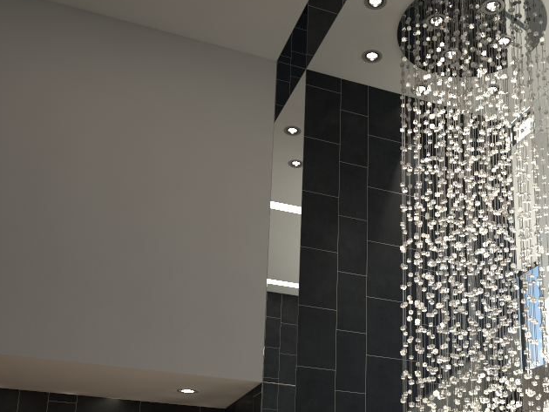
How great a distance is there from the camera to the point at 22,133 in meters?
6.49

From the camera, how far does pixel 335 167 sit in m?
7.32

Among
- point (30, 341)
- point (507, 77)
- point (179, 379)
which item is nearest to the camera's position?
point (30, 341)

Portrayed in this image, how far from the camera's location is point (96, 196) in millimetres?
6462

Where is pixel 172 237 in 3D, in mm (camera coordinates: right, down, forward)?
(-856, 276, 6516)

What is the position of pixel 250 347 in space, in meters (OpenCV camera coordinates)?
(-0.21, 1.19, 6.31)

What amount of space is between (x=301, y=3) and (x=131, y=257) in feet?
8.55

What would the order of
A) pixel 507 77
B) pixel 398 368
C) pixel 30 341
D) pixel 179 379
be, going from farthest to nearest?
pixel 507 77 → pixel 398 368 → pixel 179 379 → pixel 30 341

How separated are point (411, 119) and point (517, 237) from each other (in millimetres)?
1611

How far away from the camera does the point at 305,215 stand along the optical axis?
7010 millimetres

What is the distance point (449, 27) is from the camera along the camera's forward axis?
701 cm

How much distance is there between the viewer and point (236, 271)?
21.5ft

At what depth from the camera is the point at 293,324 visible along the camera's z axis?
21.4ft

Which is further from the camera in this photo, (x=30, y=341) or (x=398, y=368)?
(x=398, y=368)

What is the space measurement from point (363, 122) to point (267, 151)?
1107mm

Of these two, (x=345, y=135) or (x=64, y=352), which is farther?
(x=345, y=135)

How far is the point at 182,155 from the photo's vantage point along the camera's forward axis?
6868 millimetres

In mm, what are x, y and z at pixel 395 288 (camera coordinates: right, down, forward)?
(1127, 763, 6986)

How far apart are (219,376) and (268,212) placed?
160 centimetres

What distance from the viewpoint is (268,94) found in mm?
7419

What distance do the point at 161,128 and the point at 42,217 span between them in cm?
133

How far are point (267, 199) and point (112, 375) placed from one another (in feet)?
6.82

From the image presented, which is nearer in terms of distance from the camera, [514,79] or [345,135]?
[514,79]
